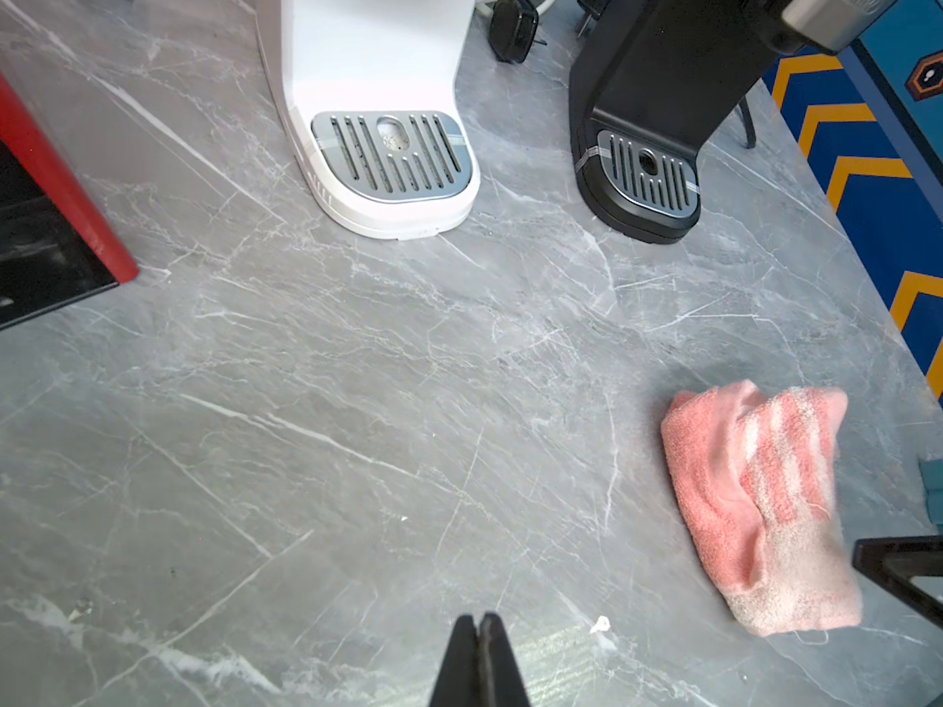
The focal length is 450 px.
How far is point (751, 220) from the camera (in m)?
0.462
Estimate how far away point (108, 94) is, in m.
0.265
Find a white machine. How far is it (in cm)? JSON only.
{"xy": [362, 45], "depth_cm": 27.3}
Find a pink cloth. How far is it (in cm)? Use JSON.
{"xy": [750, 448], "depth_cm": 28.1}
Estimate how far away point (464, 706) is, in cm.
6.9
